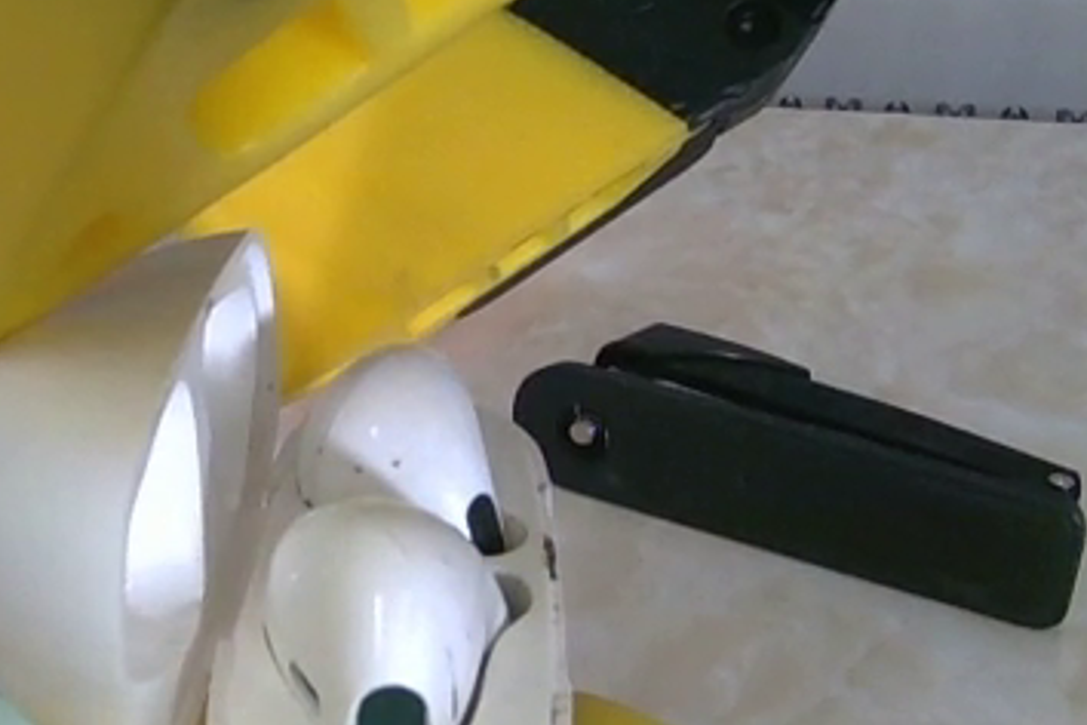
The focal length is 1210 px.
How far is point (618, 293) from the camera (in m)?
0.482
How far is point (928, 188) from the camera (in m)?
0.523
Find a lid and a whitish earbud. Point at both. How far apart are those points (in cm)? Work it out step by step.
Lid: at (102, 443), depth: about 6.2 cm
Whitish earbud: at (382, 603), depth: about 6.5 cm
Offset across the image: about 1.7 cm
Depth offset = 6.5 - 6.2 = 0.3 cm
Straight-line distance = sqrt(offset across the image^2 + depth offset^2) = sqrt(1.7^2 + 0.3^2) = 1.7 cm
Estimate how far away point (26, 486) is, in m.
0.061
